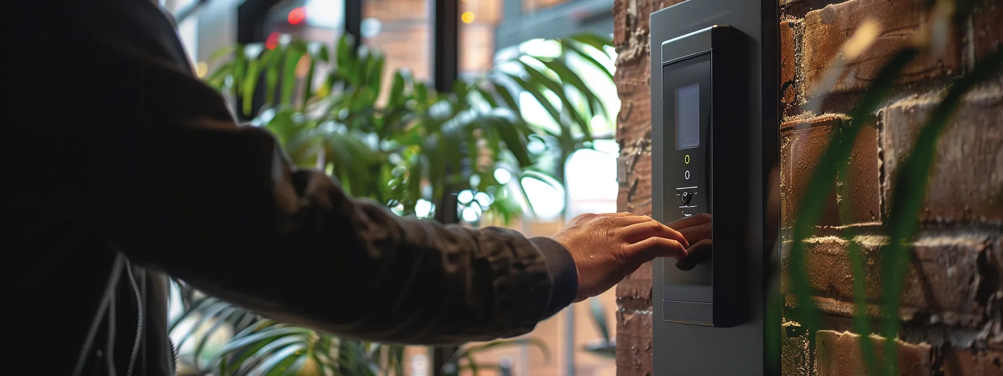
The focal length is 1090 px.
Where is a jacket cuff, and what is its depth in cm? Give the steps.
Pixel: (558, 274)
Opposite edges: (551, 239), (565, 306)
Size in the image = √((565 − 551)² + (306 − 239)²) = 68 px
True size ≈ 7.9 cm
Depth = focal length × true size ÷ size in the image = 1090 × 7.9 ÷ 68 = 126.6 cm
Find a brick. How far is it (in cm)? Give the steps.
Pixel: (922, 281)
Opposite edges: (783, 264), (978, 279)
Size in the image = √((978 − 783)² + (279 − 264)²) = 196 px
True size ≈ 20.9 cm
Depth = focal length × true size ÷ size in the image = 1090 × 20.9 ÷ 196 = 116.2 cm
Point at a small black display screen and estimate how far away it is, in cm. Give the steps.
Pixel: (688, 116)
Opposite edges: (686, 147), (689, 85)
Size in the image = √((689 − 686)² + (147 − 85)²) = 62 px
True size ≈ 8.0 cm
Depth = focal length × true size ÷ size in the image = 1090 × 8.0 ÷ 62 = 140.6 cm
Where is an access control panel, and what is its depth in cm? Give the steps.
Pixel: (701, 169)
Opposite edges: (701, 31), (704, 323)
Size in the image = √((704 − 701)² + (323 − 31)²) = 292 px
True size ≈ 36.7 cm
Depth = focal length × true size ÷ size in the image = 1090 × 36.7 ÷ 292 = 137.0 cm
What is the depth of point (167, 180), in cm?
104.5
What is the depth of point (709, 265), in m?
1.349
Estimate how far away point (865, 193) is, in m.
1.230
